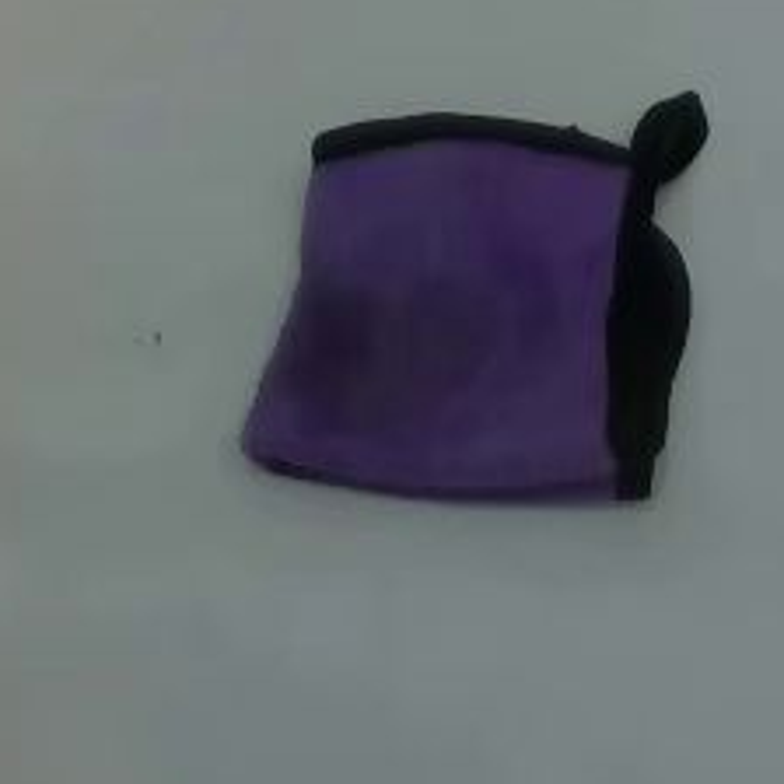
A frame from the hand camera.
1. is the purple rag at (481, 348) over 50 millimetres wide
Yep
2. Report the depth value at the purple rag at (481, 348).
58.5 centimetres
